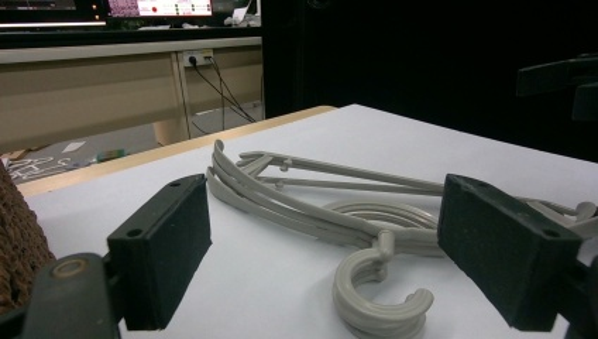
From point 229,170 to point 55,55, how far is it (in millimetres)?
1363

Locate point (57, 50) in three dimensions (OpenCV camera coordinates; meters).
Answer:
(-0.987, -0.487, 1.237)

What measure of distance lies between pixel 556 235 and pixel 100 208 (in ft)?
1.292

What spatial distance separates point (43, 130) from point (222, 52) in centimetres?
90.6

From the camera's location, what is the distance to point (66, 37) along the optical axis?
4.065 feet

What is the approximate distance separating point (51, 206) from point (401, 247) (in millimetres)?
380

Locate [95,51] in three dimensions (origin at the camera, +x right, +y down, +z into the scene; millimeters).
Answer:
(-878, -509, 1306)

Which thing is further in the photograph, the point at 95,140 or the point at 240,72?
the point at 95,140

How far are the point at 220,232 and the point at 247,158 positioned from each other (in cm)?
10.5

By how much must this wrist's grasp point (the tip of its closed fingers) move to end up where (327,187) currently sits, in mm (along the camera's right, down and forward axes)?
(25, 14, 257)

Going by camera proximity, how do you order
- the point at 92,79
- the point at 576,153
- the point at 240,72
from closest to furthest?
the point at 576,153 < the point at 92,79 < the point at 240,72

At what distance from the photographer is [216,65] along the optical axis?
1.665 metres

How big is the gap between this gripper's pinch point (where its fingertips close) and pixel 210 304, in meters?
0.170

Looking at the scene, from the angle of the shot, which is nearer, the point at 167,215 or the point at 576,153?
the point at 167,215

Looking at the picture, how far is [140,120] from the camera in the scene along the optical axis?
5.104ft

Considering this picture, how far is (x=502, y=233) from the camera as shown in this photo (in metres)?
0.075

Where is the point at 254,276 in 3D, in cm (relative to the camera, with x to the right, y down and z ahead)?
(-3.7, 8.9, 25.7)

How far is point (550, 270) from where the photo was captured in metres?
0.067

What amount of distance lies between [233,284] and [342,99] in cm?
122.0

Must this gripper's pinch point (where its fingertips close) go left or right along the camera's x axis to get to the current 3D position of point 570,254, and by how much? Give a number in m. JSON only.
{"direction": "right", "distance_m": 0.049}

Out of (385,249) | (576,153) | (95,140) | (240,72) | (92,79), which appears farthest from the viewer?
(95,140)

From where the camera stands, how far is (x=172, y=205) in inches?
3.07

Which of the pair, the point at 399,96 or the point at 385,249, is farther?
the point at 399,96

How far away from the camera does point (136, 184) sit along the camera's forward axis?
391mm

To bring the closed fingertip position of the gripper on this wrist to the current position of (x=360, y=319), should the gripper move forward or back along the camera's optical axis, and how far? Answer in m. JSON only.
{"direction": "forward", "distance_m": 0.091}

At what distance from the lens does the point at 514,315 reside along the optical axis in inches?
2.85

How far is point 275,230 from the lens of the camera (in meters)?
0.312
